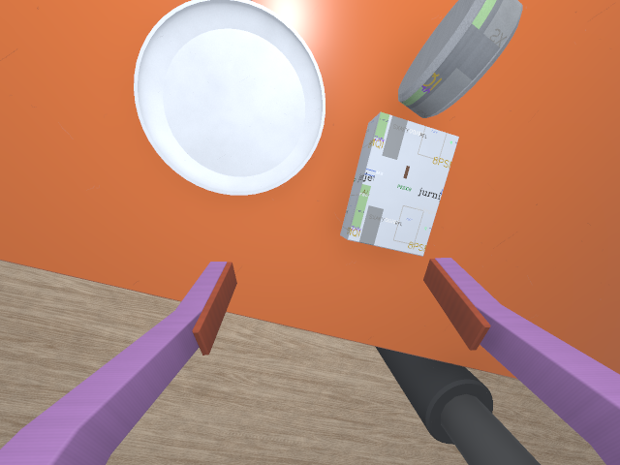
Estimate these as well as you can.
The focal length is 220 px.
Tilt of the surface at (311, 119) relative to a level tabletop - 25°
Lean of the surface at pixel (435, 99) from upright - 16°
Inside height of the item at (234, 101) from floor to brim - 0.009 meters
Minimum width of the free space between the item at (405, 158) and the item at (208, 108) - 0.045 meters
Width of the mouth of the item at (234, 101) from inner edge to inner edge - 0.157 meters
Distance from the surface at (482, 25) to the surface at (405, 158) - 0.091 meters
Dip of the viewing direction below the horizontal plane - 79°
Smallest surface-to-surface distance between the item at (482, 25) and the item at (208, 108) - 0.066 meters
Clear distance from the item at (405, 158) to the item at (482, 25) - 0.006 meters
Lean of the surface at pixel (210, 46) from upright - 90°
